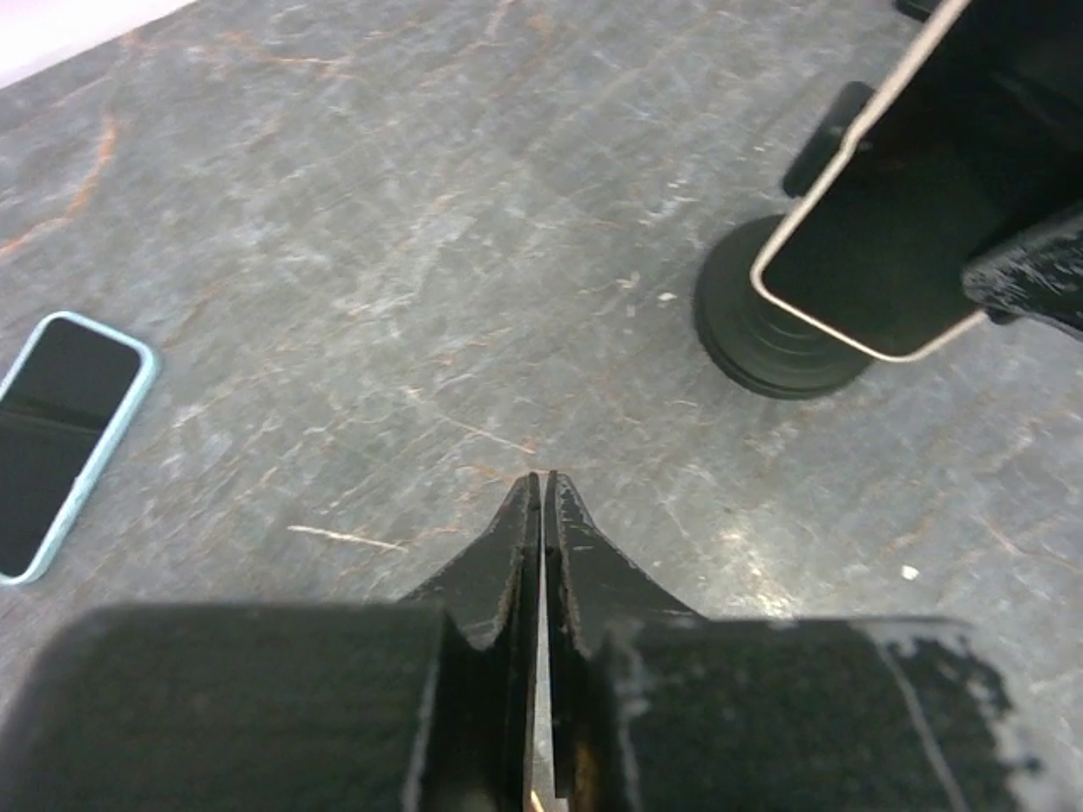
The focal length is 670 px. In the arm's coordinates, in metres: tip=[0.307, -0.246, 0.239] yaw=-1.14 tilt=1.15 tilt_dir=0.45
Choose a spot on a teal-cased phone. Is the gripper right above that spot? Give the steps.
Teal-cased phone: at (60, 444)
Where the gripper would land: (567, 551)
Gap right in the picture: about -0.293 m
Gap up in the picture: about 0.062 m
Picture right, in the arm's axes = (cos(yaw), sin(yaw)) = (cos(-1.14), sin(-1.14)) = (0.418, -0.909)
Picture up, in the arm's axes = (-sin(yaw), cos(yaw)) = (0.909, 0.418)
Move = gap right * picture right + gap up * picture up = -0.293 * (0.418, -0.909) + 0.062 * (0.909, 0.418) = (-0.066, 0.292) m
New position = tip + move = (0.307, -0.246) + (-0.066, 0.292) = (0.241, 0.046) m
Length of the move = sqrt((-0.066)^2 + 0.292^2) = 0.299 m
Lined up (within 0.02 m)? 0.299 >= 0.02, so no
